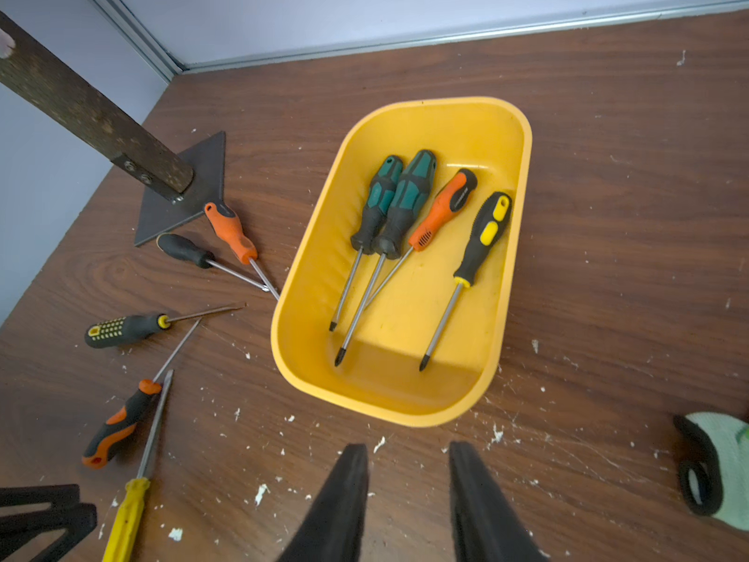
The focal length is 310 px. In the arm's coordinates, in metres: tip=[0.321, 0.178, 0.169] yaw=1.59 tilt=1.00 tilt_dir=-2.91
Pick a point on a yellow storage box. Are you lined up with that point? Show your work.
Yellow storage box: at (397, 413)
Going straight down, the gripper lands at: (467, 468)
Error right in the image ≈ -0.031 m
Error up in the image ≈ 0.026 m
Image right, in the arm's axes = (cos(yaw), sin(yaw)) = (cos(1.59), sin(1.59)) = (-0.019, 1.000)
Image up, in the arm's axes = (-sin(yaw), cos(yaw)) = (-1.000, -0.019)
Move = error right · image right + error up · image up = -0.031 · (-0.019, 1.000) + 0.026 · (-1.000, -0.019) = (-0.025, -0.031) m
New position = tip + move = (0.321, 0.178) + (-0.025, -0.031) = (0.296, 0.147) m
Length of the move = √((-0.025)² + (-0.031)²) = 0.040 m
Lined up (within 0.02 m)? 0.040 ≥ 0.02, so no
